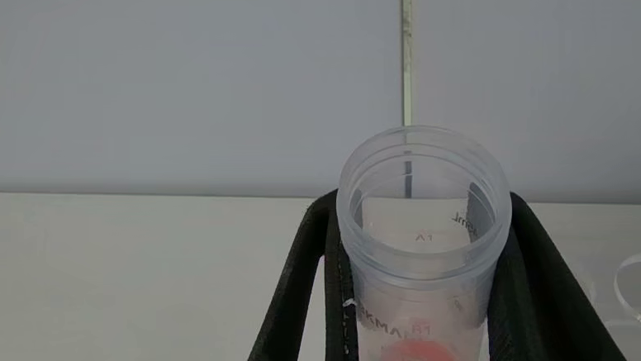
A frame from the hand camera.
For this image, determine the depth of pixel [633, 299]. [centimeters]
22.2 centimeters.
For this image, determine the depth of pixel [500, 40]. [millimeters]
240 millimeters.
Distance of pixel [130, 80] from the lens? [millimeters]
287 millimeters.
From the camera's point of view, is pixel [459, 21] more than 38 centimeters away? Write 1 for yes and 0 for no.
0
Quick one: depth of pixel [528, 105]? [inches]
10.2 inches.
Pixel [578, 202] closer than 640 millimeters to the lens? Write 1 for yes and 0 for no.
1
